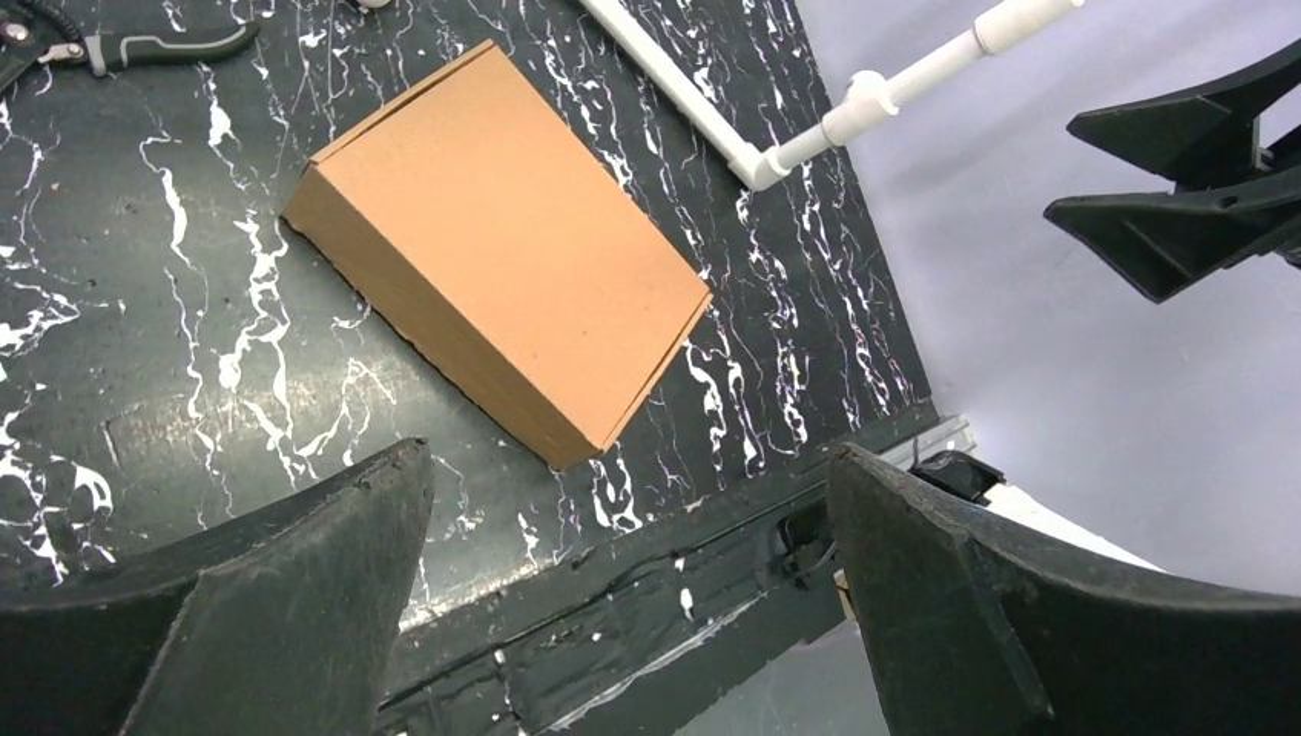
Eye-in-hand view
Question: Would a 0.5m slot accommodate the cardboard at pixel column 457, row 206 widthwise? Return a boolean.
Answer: True

